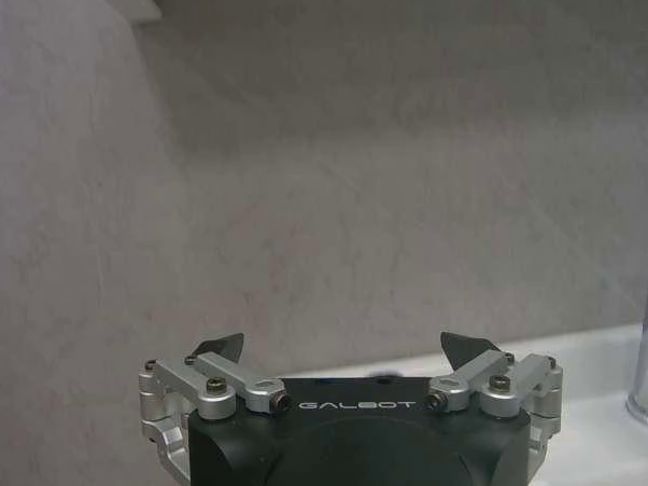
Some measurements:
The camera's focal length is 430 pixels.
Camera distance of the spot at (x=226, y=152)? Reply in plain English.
The spot at (x=226, y=152) is at a depth of 41.1 centimetres.
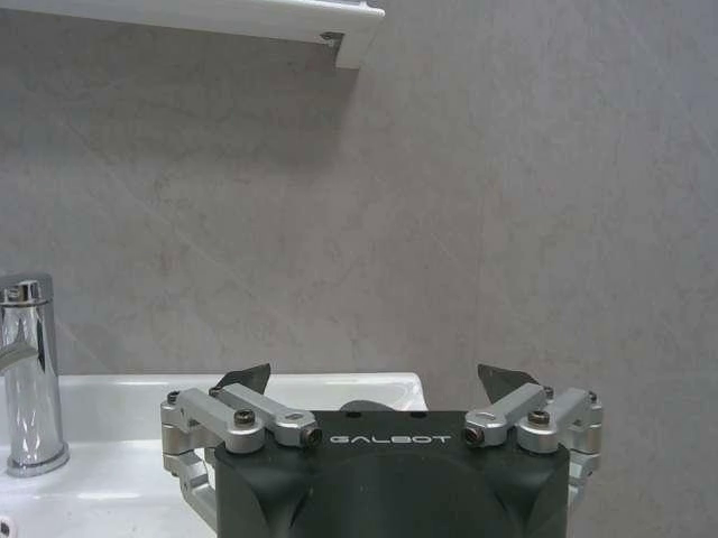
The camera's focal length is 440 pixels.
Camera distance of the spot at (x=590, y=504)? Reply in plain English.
The spot at (x=590, y=504) is at a depth of 62.1 centimetres.
